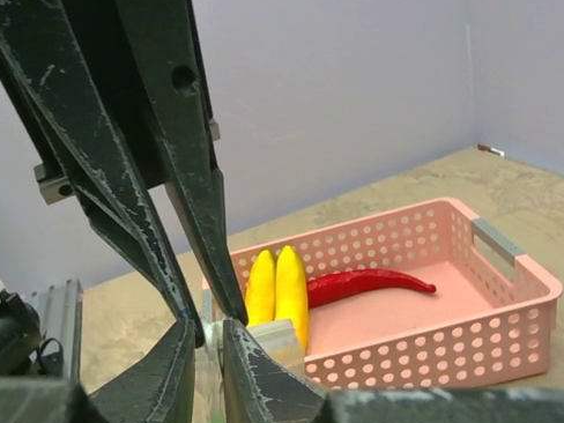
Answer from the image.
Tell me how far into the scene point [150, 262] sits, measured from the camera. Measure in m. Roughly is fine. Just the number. 0.16
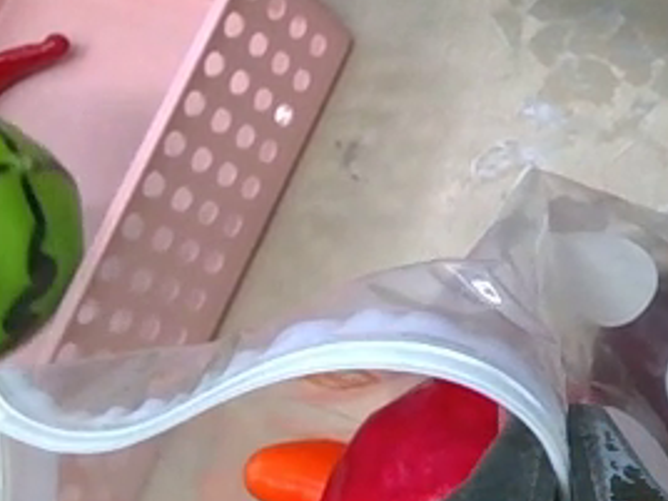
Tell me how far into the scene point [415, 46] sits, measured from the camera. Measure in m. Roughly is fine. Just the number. 0.43
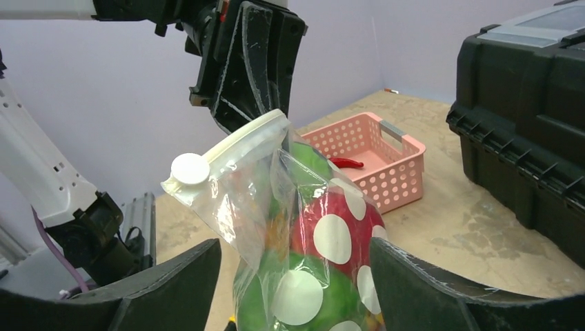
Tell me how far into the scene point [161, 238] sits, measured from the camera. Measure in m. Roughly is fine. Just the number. 0.59
